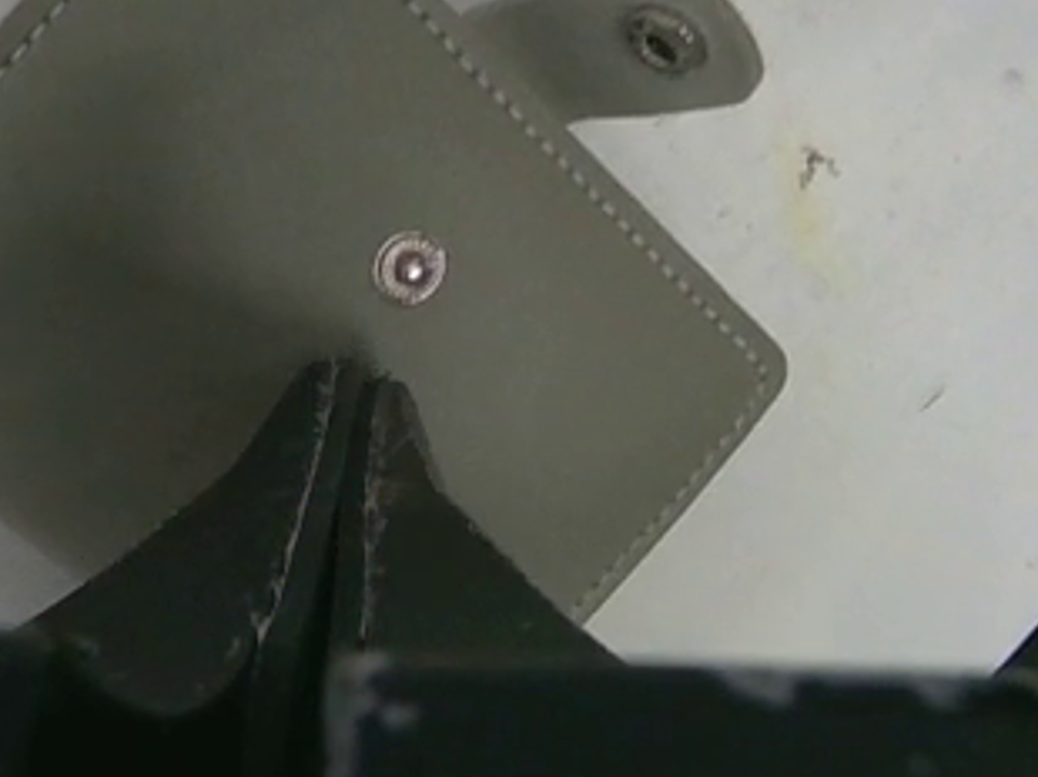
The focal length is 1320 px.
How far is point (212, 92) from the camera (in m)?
0.145
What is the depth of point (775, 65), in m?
0.206
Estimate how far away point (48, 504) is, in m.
0.151
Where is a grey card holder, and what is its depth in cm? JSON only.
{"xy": [229, 162], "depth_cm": 14.7}
